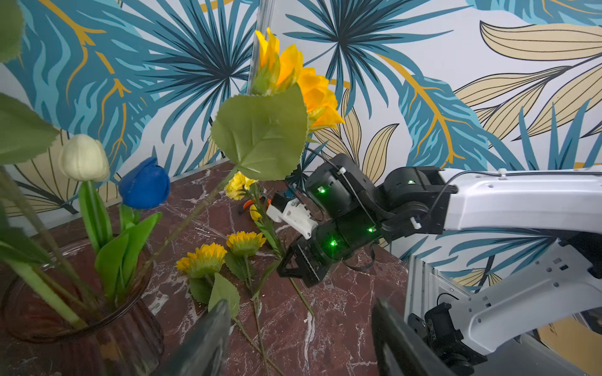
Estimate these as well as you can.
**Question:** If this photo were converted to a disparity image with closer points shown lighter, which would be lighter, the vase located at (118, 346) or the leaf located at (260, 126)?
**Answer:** The leaf.

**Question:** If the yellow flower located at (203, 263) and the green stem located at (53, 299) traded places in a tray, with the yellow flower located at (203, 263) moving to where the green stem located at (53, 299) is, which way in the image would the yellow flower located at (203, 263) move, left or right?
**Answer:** Left.

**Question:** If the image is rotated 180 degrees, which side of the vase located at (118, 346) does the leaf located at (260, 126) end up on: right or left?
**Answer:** Left.

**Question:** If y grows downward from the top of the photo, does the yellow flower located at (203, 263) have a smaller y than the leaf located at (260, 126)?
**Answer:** No.

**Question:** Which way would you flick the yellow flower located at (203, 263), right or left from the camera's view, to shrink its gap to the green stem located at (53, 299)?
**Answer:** Left.

